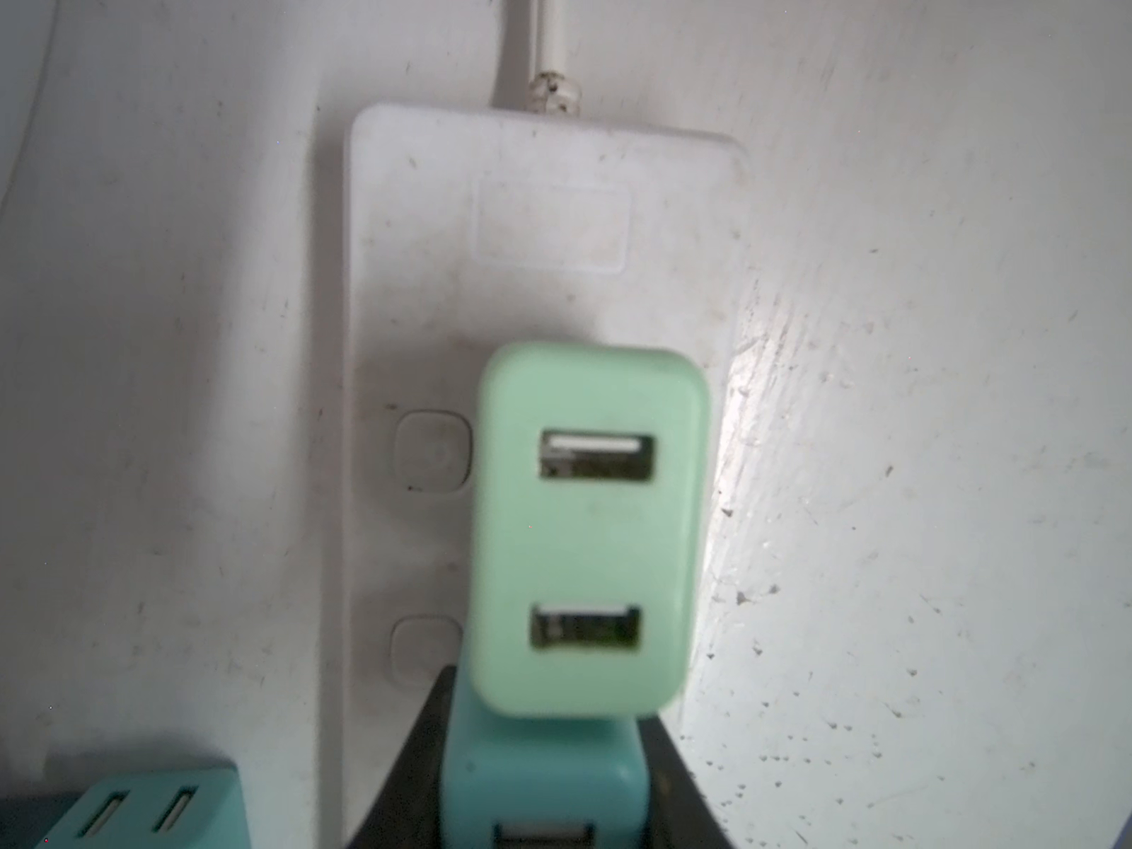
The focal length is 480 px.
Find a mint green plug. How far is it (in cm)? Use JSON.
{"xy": [589, 529], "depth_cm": 5.2}
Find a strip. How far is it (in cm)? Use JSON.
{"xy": [521, 220], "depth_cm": 8.8}
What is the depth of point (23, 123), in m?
0.105
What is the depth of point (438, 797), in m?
0.065
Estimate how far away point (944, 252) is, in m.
0.124
